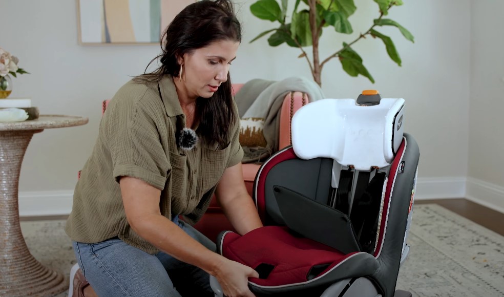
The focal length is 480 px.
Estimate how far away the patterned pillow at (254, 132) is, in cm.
232.0
